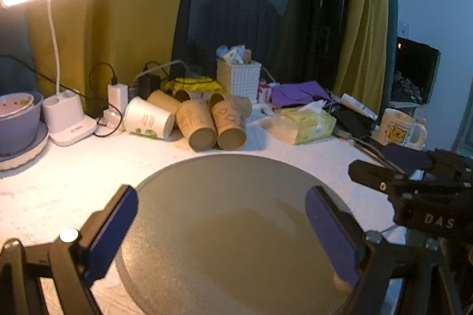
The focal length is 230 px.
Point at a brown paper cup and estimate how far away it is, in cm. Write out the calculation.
Position in the image: (228, 119)
Edge pixels: (216, 127), (243, 122)
Span in pixels = sqrt((243 - 216)^2 + (127 - 122)^2) = 27 px
Physical span ≈ 4.9 cm
Depth = focal length * physical span / span in pixels = 230 * 4.9 / 27 = 41.7 cm
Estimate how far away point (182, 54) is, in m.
0.627
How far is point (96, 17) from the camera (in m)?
0.399
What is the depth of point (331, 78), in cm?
110.9
